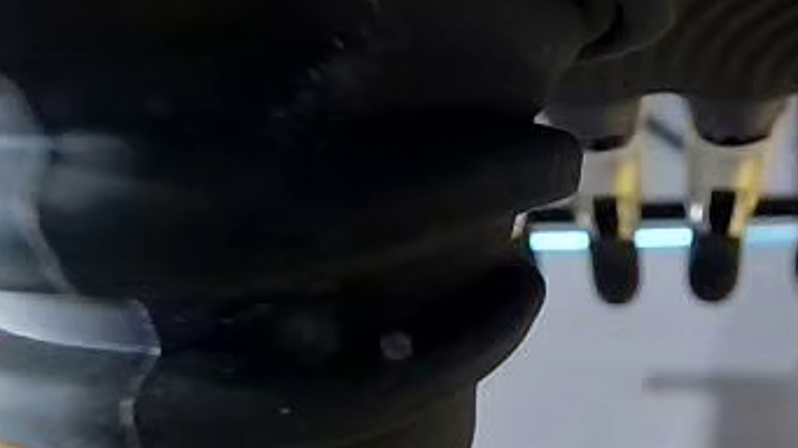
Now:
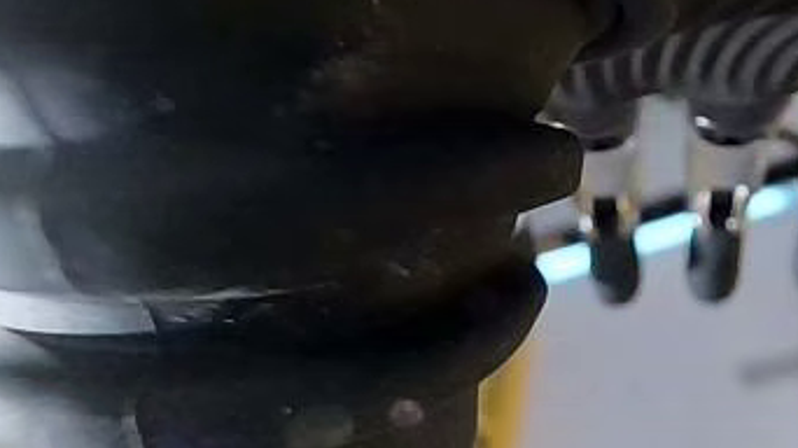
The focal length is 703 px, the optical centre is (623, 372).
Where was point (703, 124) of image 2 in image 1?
on the gripper
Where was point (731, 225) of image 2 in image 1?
on the gripper
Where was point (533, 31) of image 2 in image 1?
on the gripper
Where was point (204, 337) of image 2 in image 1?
on the gripper
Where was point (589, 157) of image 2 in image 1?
on the gripper
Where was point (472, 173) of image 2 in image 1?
on the gripper
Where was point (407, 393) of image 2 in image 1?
on the gripper
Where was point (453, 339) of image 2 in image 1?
on the gripper
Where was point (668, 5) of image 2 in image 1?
on the gripper
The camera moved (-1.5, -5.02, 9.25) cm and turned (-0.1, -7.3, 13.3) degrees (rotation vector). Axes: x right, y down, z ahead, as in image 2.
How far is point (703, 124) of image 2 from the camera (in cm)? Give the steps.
In image 1: it moves with the camera, so can't triangulate
Estimated depth ≈ 15.4 cm
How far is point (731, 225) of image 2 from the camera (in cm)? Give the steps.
In image 1: it moves with the camera, so can't triangulate
Estimated depth ≈ 19.9 cm
